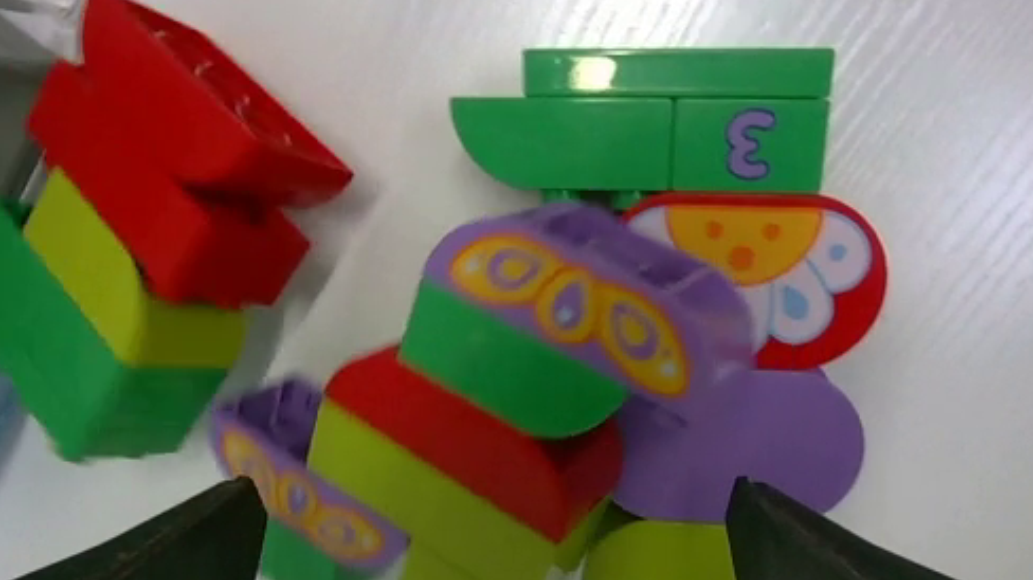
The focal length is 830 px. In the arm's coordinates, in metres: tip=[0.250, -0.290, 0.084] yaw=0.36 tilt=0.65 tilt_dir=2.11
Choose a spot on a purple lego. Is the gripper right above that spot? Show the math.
Purple lego: at (259, 430)
Going straight down, the gripper lands at: (502, 475)
Offset right in the image ≈ -0.061 m
Offset up in the image ≈ -0.001 m
Image right, in the arm's axes = (cos(yaw), sin(yaw)) = (cos(0.36), sin(0.36)) = (0.936, 0.352)
Image up, in the arm's axes = (-sin(yaw), cos(yaw)) = (-0.352, 0.936)
Move = offset right * image right + offset up * image up = -0.061 * (0.936, 0.352) + (-0.001) * (-0.352, 0.936) = (-0.057, -0.022) m
Goal = tip + move = (0.250, -0.290) + (-0.057, -0.022) = (0.193, -0.312) m
Distance to move = sqrt((-0.057)^2 + (-0.022)^2) = 0.061 m
Lined up (within 0.02 m)? 0.061 >= 0.02, so no
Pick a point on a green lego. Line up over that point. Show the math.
Green lego: at (555, 70)
Going straight down, the gripper lands at: (502, 475)
Offset right in the image ≈ 0.007 m
Offset up in the image ≈ 0.079 m
Image right, in the arm's axes = (cos(yaw), sin(yaw)) = (cos(0.36), sin(0.36)) = (0.936, 0.352)
Image up, in the arm's axes = (-sin(yaw), cos(yaw)) = (-0.352, 0.936)
Move = offset right * image right + offset up * image up = 0.007 * (0.936, 0.352) + 0.079 * (-0.352, 0.936) = (-0.021, 0.076) m
Goal = tip + move = (0.250, -0.290) + (-0.021, 0.076) = (0.229, -0.214) m
Distance to move = sqrt((-0.021)^2 + 0.076^2) = 0.079 m
Already lined up (within 0.02 m)? 0.079 >= 0.02, so no
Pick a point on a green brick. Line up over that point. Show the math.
Green brick: at (100, 405)
Going straight down, the gripper lands at: (502, 475)
Offset right in the image ≈ -0.102 m
Offset up in the image ≈ 0.004 m
Image right, in the arm's axes = (cos(yaw), sin(yaw)) = (cos(0.36), sin(0.36)) = (0.936, 0.352)
Image up, in the arm's axes = (-sin(yaw), cos(yaw)) = (-0.352, 0.936)
Move = offset right * image right + offset up * image up = -0.102 * (0.936, 0.352) + 0.004 * (-0.352, 0.936) = (-0.097, -0.032) m
Goal = tip + move = (0.250, -0.290) + (-0.097, -0.032) = (0.153, -0.322) m
Distance to move = sqrt((-0.097)^2 + (-0.032)^2) = 0.102 m
Already lined up (within 0.02 m)? 0.102 >= 0.02, so no
